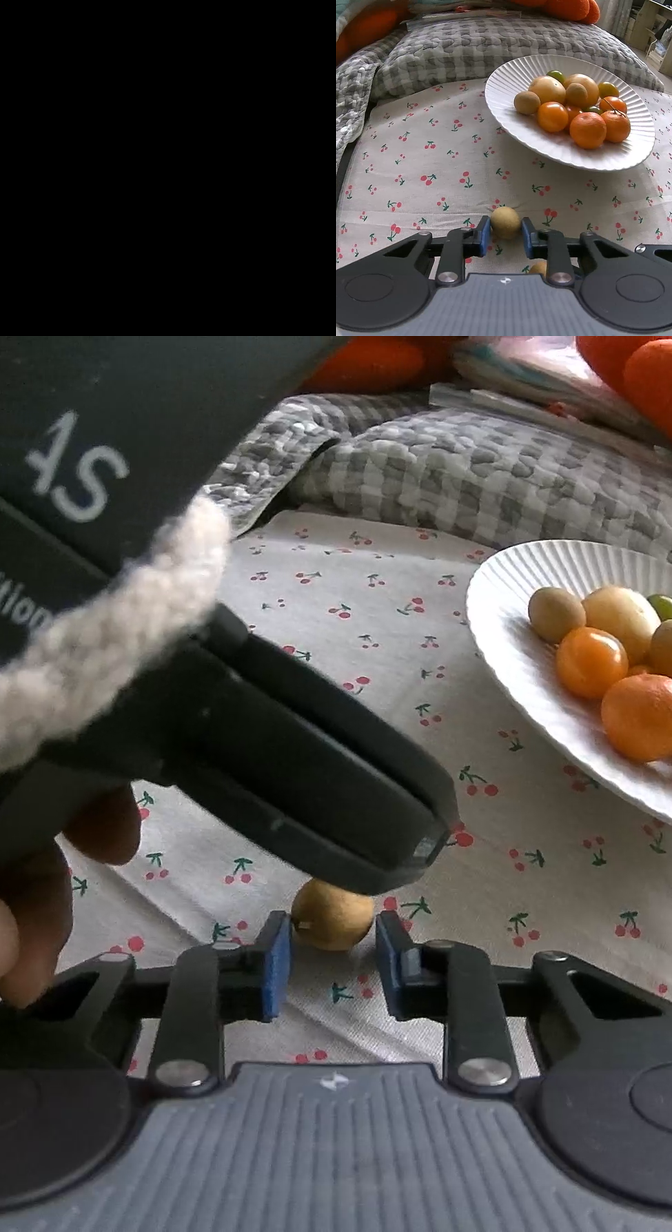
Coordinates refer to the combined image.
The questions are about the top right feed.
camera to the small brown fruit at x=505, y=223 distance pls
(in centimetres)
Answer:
14.2 centimetres
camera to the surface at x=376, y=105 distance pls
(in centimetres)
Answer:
25.8 centimetres
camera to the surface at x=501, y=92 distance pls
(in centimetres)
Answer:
21.2 centimetres
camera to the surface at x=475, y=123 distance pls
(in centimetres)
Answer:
23.2 centimetres
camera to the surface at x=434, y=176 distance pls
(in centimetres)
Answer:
19.3 centimetres
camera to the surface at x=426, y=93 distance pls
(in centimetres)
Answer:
26.1 centimetres
